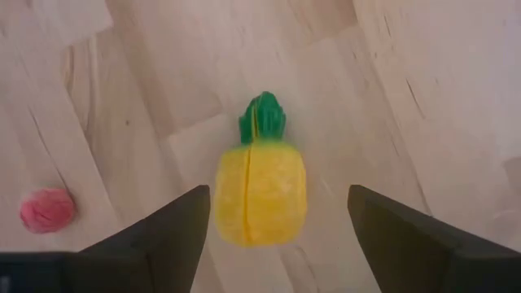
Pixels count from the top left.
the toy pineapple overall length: 8 cm
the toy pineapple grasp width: 4 cm
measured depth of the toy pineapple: 12 cm
